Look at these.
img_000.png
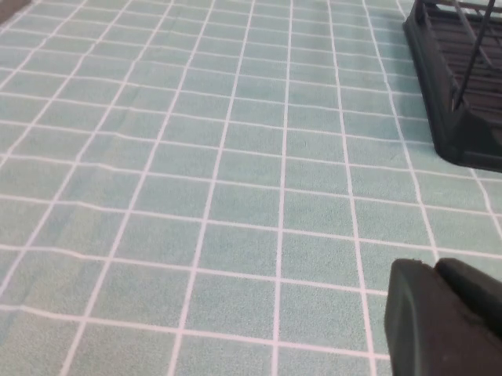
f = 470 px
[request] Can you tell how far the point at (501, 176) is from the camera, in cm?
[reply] Estimated at 37.4cm.
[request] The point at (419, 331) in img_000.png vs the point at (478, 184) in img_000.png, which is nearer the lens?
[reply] The closer one is the point at (419, 331) in img_000.png.
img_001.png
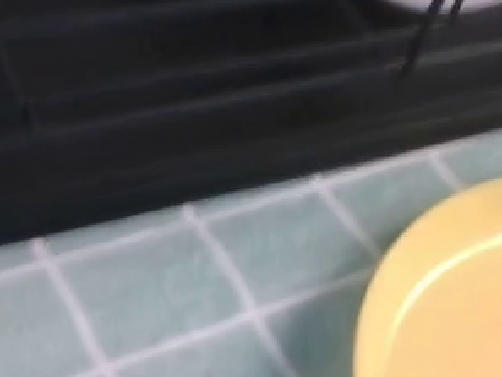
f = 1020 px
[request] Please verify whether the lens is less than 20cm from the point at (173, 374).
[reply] No
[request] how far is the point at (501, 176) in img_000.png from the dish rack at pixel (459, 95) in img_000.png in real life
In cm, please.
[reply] Close to 7.2cm.
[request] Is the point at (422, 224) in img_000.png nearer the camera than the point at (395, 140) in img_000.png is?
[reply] Yes
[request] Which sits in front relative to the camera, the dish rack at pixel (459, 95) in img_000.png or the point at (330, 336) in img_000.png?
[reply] That would be the point at (330, 336) in img_000.png.
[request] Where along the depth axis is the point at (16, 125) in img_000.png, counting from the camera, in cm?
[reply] I'd say 38.7cm.
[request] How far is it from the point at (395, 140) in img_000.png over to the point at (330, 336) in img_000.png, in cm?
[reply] Around 20.8cm.
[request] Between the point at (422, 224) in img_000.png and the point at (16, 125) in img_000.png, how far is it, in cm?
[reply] Somewhere around 32.1cm.
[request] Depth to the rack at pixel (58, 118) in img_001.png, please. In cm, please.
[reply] Around 35.5cm.
